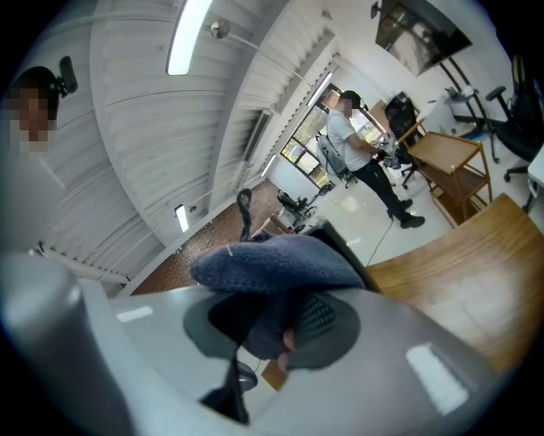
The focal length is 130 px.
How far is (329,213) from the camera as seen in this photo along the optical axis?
3.062m

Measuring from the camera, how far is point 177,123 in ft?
4.065

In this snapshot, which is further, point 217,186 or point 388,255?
point 217,186

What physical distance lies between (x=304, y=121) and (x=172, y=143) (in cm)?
441.9

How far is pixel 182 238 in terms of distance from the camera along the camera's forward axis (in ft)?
10.565

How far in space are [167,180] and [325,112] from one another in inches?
194.90

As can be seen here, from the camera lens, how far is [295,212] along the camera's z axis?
4.663m

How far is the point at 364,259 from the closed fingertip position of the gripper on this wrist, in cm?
163.3

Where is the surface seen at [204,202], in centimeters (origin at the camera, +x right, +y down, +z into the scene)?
(-207.7, -33.4, 359.5)

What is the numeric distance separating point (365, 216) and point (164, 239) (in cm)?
437.3

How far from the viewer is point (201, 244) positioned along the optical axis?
3.395 m

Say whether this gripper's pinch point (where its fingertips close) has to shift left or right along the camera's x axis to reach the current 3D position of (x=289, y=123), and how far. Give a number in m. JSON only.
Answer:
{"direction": "right", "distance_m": 0.609}

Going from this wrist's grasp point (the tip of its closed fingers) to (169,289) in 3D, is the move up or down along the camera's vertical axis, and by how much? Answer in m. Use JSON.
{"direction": "down", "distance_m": 1.900}

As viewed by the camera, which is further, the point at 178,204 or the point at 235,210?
the point at 235,210

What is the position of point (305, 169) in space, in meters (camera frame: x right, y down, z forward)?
(1.410, -1.873, 5.265)

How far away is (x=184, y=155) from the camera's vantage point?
1755 mm

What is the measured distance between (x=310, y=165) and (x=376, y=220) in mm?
4120

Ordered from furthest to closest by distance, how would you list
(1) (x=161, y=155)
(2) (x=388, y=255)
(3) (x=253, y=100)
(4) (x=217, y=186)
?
(4) (x=217, y=186), (3) (x=253, y=100), (1) (x=161, y=155), (2) (x=388, y=255)

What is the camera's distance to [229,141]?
2.485 meters

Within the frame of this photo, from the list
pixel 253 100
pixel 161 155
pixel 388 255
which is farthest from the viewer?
pixel 253 100

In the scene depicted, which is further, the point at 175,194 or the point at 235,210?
the point at 235,210

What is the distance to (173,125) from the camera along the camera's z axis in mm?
1214

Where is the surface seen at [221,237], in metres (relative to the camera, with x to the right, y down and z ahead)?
(-1.600, 0.742, 3.771)

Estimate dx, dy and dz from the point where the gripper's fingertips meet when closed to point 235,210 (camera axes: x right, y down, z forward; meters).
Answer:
(-1.338, -0.142, 4.316)

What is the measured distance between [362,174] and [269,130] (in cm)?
256.0

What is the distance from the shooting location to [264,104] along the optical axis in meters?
2.298

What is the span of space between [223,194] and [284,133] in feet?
10.584
